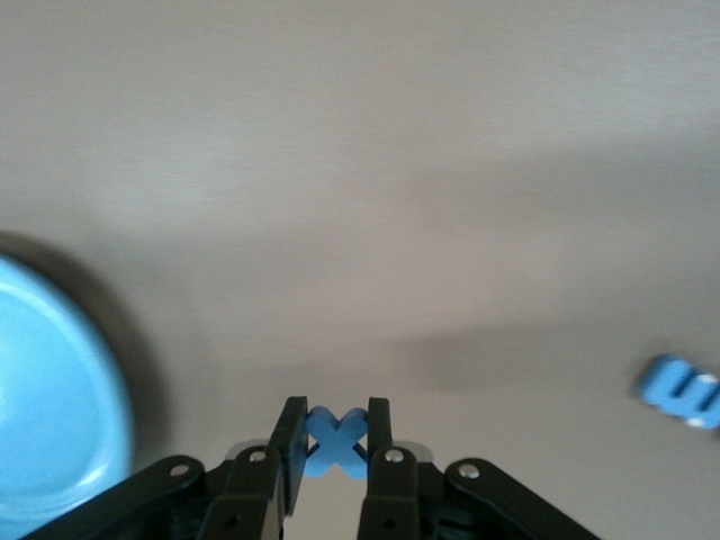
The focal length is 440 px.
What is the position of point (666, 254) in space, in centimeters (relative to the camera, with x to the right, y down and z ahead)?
(13.6, -0.9, 19.4)

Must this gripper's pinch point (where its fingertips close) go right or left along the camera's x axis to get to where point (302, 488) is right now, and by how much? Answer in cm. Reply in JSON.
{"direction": "left", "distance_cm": 2.4}

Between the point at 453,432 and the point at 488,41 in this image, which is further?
the point at 453,432

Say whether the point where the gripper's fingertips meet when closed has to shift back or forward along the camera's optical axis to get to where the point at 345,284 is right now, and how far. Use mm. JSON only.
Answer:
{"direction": "forward", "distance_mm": 51}

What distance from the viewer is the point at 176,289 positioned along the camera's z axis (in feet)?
0.75

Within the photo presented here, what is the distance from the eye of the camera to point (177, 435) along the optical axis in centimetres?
24.7

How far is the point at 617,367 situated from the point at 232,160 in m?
0.21

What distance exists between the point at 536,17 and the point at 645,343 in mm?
154

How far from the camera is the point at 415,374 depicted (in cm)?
22.1

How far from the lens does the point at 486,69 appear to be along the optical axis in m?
0.19

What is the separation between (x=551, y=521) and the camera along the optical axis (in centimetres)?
9.1

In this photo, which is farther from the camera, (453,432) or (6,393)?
(6,393)

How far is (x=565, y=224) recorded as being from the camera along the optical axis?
197 millimetres

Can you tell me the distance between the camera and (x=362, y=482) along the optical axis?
23.9 cm

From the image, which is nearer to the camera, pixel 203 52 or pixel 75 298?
pixel 203 52

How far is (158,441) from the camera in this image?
0.818ft

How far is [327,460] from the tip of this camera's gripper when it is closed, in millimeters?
12

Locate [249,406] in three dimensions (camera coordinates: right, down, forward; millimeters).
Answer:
(-62, 72, 237)

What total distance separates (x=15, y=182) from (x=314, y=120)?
0.16 metres

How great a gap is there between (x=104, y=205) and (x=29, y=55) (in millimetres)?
77

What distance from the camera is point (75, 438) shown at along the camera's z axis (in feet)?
0.82

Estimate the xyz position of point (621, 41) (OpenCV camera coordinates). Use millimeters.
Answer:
(106, -96, 178)

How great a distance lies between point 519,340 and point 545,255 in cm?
4.3

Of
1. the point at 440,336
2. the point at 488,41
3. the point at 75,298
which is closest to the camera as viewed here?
the point at 488,41

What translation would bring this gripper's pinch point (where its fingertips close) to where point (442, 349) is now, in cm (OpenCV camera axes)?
(5.0, -2.5, 5.2)

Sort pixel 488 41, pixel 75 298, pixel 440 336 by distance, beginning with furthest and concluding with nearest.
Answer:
pixel 75 298, pixel 440 336, pixel 488 41

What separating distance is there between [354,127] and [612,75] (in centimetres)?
11.1
